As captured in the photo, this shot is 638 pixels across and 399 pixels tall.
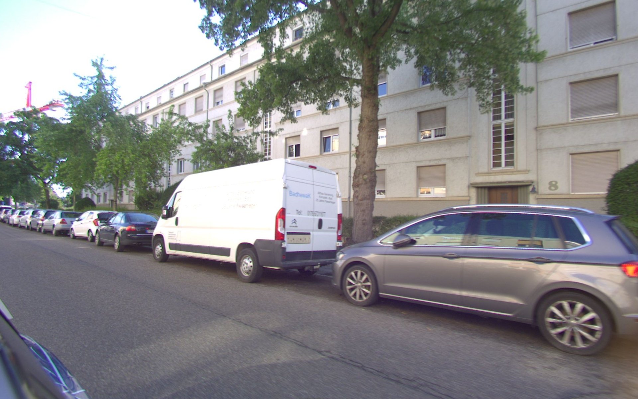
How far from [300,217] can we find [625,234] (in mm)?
4707

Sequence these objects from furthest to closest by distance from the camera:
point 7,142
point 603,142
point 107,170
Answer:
point 7,142, point 107,170, point 603,142

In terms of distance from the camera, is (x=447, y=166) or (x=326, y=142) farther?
(x=326, y=142)

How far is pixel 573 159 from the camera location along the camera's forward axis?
46.2 feet

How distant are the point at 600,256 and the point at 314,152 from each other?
20757mm

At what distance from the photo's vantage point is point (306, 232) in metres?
6.64

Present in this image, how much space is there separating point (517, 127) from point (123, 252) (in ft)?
57.3

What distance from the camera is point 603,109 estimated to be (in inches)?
531

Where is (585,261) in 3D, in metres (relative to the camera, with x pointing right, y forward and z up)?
(2.85, 3.49, -0.65)

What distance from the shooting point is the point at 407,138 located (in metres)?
18.9

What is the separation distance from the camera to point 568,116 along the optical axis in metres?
14.1

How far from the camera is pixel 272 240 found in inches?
246

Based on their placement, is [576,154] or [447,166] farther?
[447,166]

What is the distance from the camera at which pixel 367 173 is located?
1094 centimetres

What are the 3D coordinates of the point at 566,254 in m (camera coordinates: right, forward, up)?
(2.73, 3.59, -0.60)

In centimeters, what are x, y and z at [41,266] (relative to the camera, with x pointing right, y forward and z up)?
(-681, 829, -165)

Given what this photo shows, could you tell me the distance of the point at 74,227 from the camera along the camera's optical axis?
16.9 metres

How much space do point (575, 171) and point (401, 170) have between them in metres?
7.90

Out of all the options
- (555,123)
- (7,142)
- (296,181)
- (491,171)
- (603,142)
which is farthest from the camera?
(7,142)

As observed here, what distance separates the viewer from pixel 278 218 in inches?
243

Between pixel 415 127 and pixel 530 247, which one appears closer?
pixel 530 247

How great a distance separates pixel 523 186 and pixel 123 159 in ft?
81.2

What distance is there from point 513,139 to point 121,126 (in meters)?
26.6
